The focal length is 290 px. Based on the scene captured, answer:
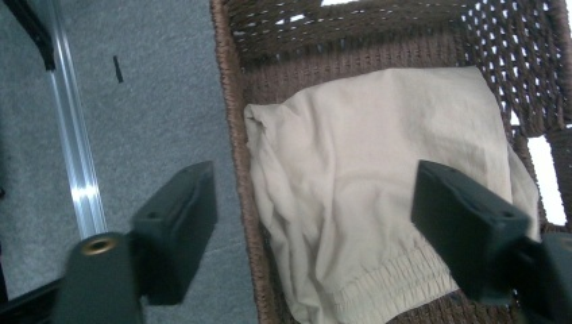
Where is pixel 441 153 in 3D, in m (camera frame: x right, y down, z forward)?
(0.151, -0.009, 0.283)

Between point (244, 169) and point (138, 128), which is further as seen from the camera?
point (138, 128)

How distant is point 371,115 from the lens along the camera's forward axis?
0.30m

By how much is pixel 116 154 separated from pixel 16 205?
15.11 inches

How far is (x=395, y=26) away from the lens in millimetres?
318

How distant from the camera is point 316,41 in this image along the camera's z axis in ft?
1.03

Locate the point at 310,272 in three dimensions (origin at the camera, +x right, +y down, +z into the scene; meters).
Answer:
(0.023, 0.104, 0.276)

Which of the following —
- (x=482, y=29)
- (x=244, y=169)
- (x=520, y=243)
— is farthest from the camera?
(x=482, y=29)

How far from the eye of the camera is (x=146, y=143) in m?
1.02

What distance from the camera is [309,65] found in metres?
0.32

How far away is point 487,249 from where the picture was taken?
0.224ft

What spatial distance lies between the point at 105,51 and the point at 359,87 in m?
1.07

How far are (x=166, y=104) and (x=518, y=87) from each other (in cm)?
100.2

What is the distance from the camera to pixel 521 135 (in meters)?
0.26

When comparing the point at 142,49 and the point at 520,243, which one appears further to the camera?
the point at 142,49

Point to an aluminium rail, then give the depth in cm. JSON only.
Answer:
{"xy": [77, 155], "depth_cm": 100.8}

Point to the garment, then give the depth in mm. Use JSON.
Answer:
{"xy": [364, 122], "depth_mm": 305}

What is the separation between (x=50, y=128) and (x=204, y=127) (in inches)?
21.03

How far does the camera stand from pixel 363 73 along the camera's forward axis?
0.32 m
